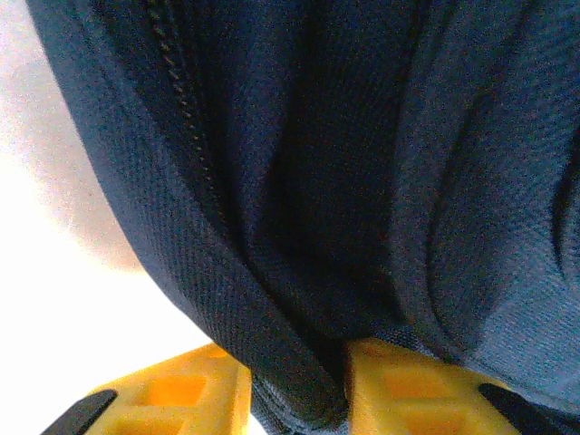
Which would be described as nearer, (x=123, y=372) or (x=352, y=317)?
(x=352, y=317)

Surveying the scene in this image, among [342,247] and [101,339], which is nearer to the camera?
[342,247]

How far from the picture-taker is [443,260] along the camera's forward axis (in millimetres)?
70

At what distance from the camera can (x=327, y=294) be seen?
0.261 ft

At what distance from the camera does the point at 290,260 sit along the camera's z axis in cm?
7.8

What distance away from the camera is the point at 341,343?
0.084m

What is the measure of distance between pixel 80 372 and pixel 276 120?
0.313ft

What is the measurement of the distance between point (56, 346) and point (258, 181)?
78mm

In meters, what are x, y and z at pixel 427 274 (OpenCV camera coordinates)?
(0.028, 0.012, 0.072)

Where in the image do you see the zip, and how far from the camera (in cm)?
(186, 109), 6.2 cm

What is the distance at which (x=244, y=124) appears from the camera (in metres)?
0.066

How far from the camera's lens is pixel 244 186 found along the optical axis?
0.069m

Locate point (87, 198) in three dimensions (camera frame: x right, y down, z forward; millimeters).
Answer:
(-48, -4, 84)

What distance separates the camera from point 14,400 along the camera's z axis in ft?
0.327

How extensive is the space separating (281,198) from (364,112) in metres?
0.024

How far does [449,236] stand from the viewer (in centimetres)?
6.8

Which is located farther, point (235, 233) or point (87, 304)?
point (87, 304)
